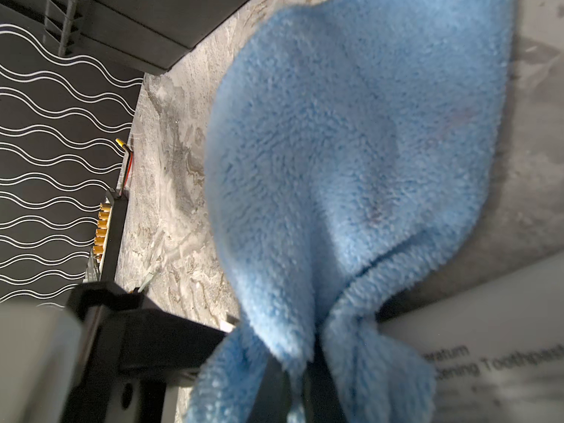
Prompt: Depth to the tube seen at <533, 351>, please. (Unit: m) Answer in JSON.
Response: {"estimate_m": 0.071}

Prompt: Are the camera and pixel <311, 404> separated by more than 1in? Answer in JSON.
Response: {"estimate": true}

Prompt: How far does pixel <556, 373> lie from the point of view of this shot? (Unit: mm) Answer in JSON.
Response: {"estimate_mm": 67}

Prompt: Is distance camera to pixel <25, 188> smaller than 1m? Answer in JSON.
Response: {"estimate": true}

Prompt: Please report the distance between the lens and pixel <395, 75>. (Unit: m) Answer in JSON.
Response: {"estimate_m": 0.093}

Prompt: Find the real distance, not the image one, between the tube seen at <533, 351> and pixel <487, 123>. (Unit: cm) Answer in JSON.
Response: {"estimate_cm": 6.8}

